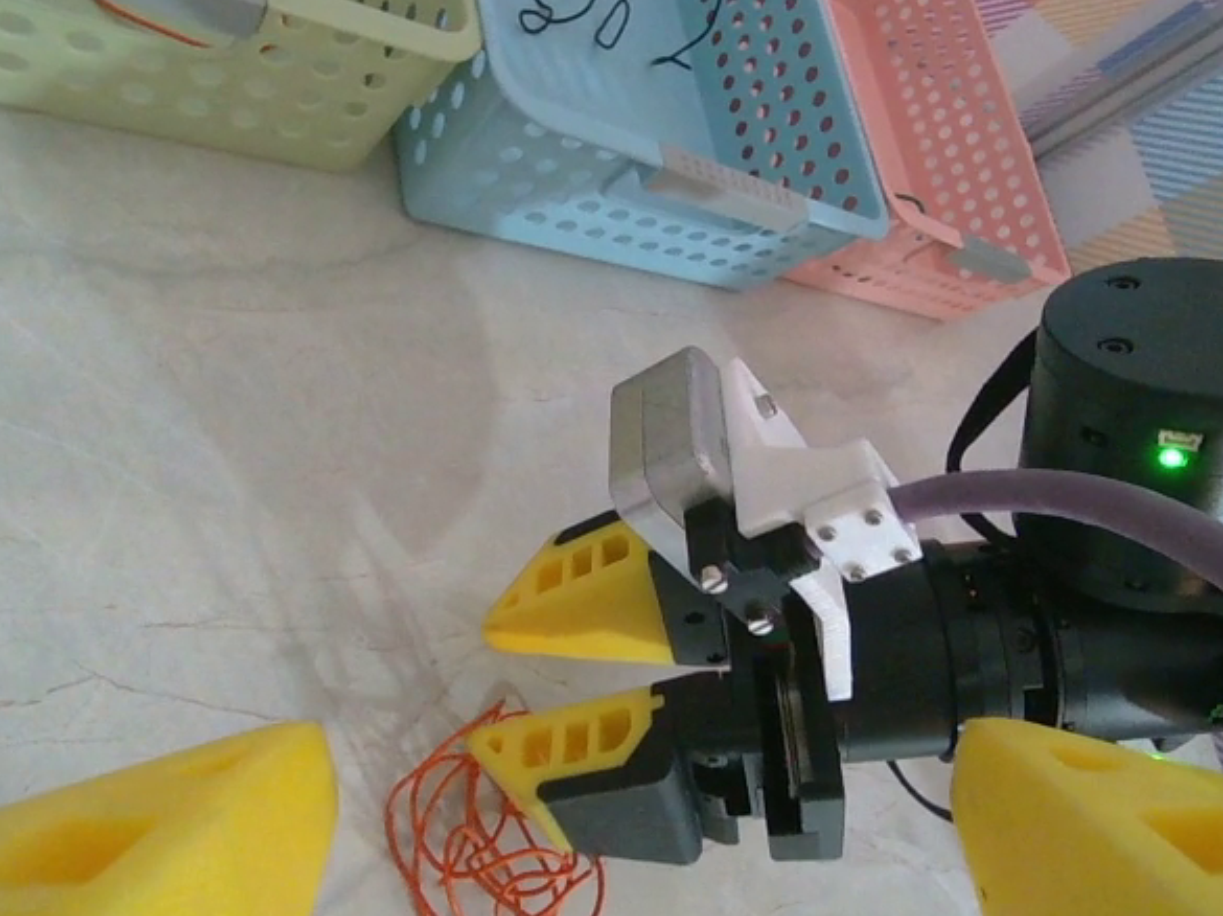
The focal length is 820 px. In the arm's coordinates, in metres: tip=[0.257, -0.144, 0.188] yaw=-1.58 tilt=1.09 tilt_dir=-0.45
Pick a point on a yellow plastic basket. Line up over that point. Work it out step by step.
Yellow plastic basket: pixel (366, 28)
Spot straight below the gripper: (221, 825)
Gap right in the image: about -0.029 m (as if seen from straight overhead; perspective puts the point's pixel right of the landing spot)
Gap up in the image: about 0.190 m
Image right, in the arm's axes = (cos(yaw), sin(yaw)) = (cos(-1.58), sin(-1.58)) = (-0.009, -1.000)
Image up, in the arm's axes = (-sin(yaw), cos(yaw)) = (1.000, -0.009)
Move = gap right * image right + gap up * image up = -0.029 * (-0.009, -1.000) + 0.190 * (1.000, -0.009) = (0.190, 0.027) m
Goal = tip + move = (0.257, -0.144) + (0.190, 0.027) = (0.447, -0.117) m
Distance to move = sqrt(0.190^2 + 0.027^2) = 0.192 m
Lined up before moving (within 0.02 m)? 0.192 >= 0.02, so no
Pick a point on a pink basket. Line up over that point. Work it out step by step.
Pink basket: pixel (975, 241)
Spot straight below the gripper: (221, 825)
Gap right in the image: about 0.284 m
Gap up in the image: about 0.284 m
Image right, in the arm's axes = (cos(yaw), sin(yaw)) = (cos(-1.58), sin(-1.58)) = (-0.009, -1.000)
Image up, in the arm's axes = (-sin(yaw), cos(yaw)) = (1.000, -0.009)
Move = gap right * image right + gap up * image up = 0.284 * (-0.009, -1.000) + 0.284 * (1.000, -0.009) = (0.281, -0.287) m
Goal = tip + move = (0.257, -0.144) + (0.281, -0.287) = (0.538, -0.431) m
Distance to move = sqrt(0.281^2 + (-0.287)^2) = 0.402 m
Lined up before moving (within 0.02 m)? 0.402 >= 0.02, so no
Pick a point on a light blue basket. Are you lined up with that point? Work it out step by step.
Light blue basket: pixel (720, 170)
Spot straight below the gripper: (221, 825)
Gap right in the image: about 0.099 m
Gap up in the image: about 0.216 m
Image right, in the arm's axes = (cos(yaw), sin(yaw)) = (cos(-1.58), sin(-1.58)) = (-0.009, -1.000)
Image up, in the arm's axes = (-sin(yaw), cos(yaw)) = (1.000, -0.009)
Move = gap right * image right + gap up * image up = 0.099 * (-0.009, -1.000) + 0.216 * (1.000, -0.009) = (0.215, -0.101) m
Goal = tip + move = (0.257, -0.144) + (0.215, -0.101) = (0.472, -0.245) m
Distance to move = sqrt(0.215^2 + (-0.101)^2) = 0.238 m
Lined up (within 0.02 m)? 0.238 >= 0.02, so no
